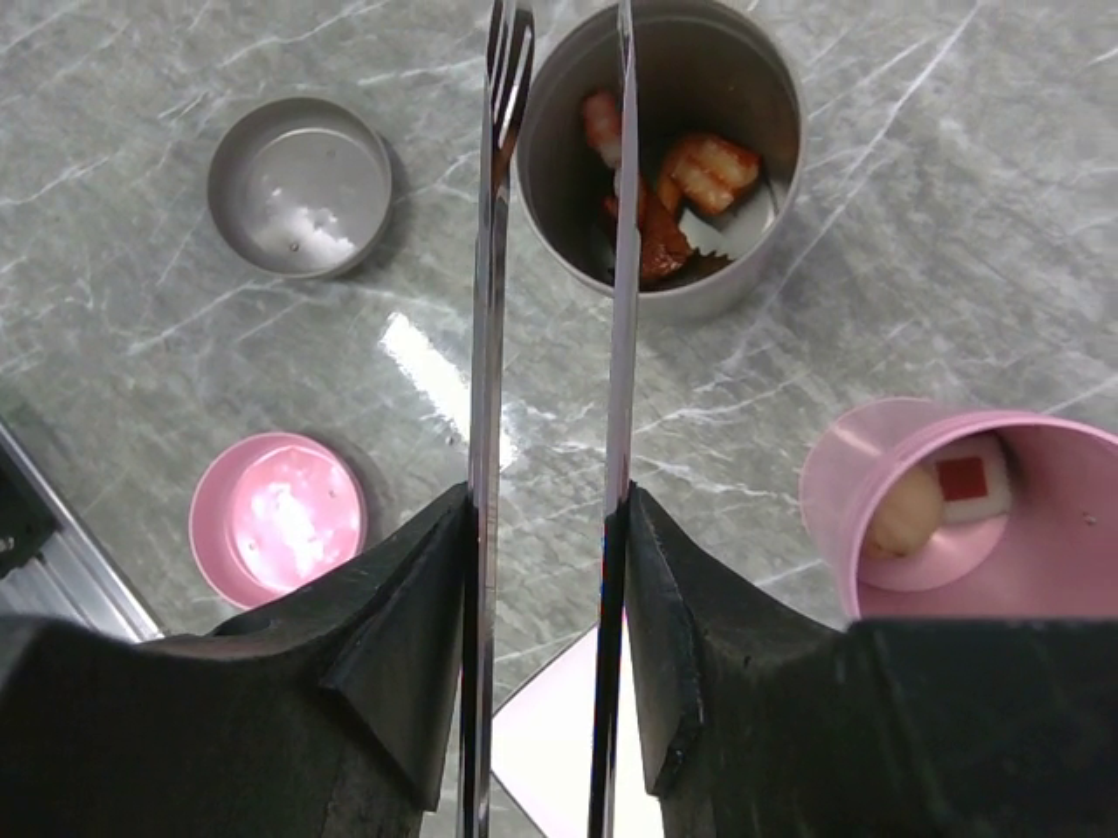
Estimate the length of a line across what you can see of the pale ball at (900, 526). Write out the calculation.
Actual size ≈ 4.8 cm
Opposite edges: (877, 558), (937, 478)
Apparent size = √((937 - 877)² + (558 - 478)²) = 100 px
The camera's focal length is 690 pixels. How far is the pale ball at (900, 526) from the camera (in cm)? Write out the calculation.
Distance = focal length × actual size / apparent size = 690 × 4.8 / 100 = 33.1 cm
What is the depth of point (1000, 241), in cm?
35.4
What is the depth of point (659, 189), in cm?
35.7
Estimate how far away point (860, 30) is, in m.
0.36
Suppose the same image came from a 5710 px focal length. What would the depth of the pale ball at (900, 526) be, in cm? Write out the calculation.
Distance = focal length × actual size / apparent size = 5710 × 4.8 / 100 = 274.1 cm
